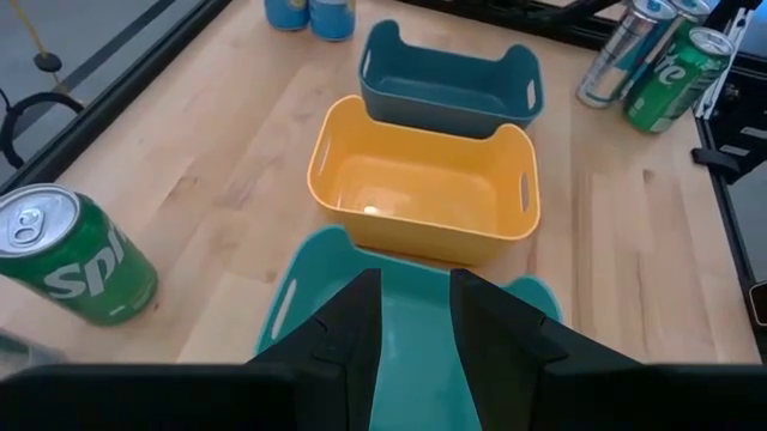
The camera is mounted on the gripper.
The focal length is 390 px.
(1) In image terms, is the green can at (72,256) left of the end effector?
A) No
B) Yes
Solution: B
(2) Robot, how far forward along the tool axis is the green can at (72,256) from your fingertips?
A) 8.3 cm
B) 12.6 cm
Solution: B
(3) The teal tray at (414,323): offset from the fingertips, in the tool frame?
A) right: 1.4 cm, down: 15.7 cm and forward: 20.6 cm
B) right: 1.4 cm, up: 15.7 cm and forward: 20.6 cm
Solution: A
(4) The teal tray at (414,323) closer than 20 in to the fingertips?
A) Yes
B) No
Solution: A
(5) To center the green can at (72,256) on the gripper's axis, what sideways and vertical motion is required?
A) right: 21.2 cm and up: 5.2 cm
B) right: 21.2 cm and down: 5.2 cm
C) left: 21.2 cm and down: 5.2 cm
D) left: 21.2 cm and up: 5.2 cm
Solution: C
